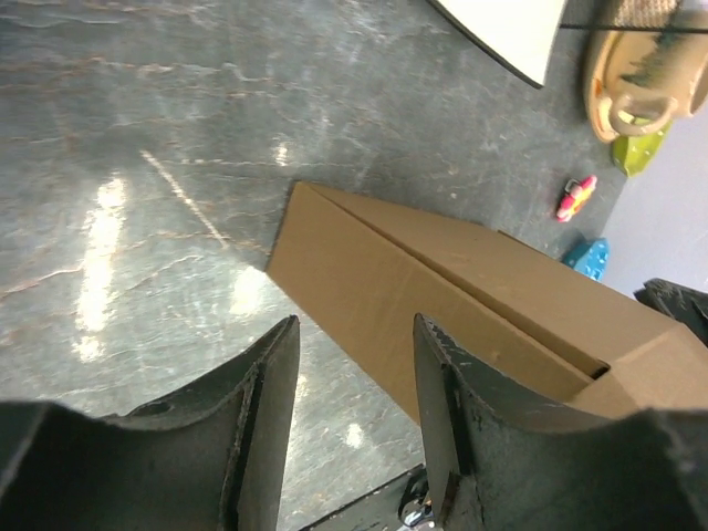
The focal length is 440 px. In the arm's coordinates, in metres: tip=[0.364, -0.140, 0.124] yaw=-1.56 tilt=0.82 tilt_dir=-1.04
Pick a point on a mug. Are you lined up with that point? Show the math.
Mug: pixel (657, 71)
Spot straight below the gripper: (205, 223)
Offset right in the picture ~ 0.435 m
Offset up in the picture ~ 0.051 m
Picture right, in the arm's axes = (cos(yaw), sin(yaw)) = (cos(-1.56), sin(-1.56)) = (0.011, -1.000)
Picture up, in the arm's axes = (-sin(yaw), cos(yaw)) = (1.000, 0.011)
Move = offset right * picture right + offset up * picture up = 0.435 * (0.011, -1.000) + 0.051 * (1.000, 0.011) = (0.056, -0.434) m
New position = tip + move = (0.364, -0.140) + (0.056, -0.434) = (0.420, -0.574) m
Distance to move = sqrt(0.056**2 + (-0.434)**2) = 0.438 m
Lined up (within 0.02 m)? 0.438 >= 0.02, so no
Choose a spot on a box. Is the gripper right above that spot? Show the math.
Box: pixel (365, 262)
Spot straight below the gripper: (205, 223)
Offset right in the picture ~ 0.047 m
Offset up in the picture ~ -0.013 m
Picture right, in the arm's axes = (cos(yaw), sin(yaw)) = (cos(-1.56), sin(-1.56)) = (0.011, -1.000)
Picture up, in the arm's axes = (-sin(yaw), cos(yaw)) = (1.000, 0.011)
Move = offset right * picture right + offset up * picture up = 0.047 * (0.011, -1.000) + (-0.013) * (1.000, 0.011) = (-0.012, -0.047) m
New position = tip + move = (0.364, -0.140) + (-0.012, -0.047) = (0.352, -0.187) m
Distance to move = sqrt((-0.012)**2 + (-0.047)**2) = 0.049 m
Lined up (within 0.02 m)? 0.049 >= 0.02, so no
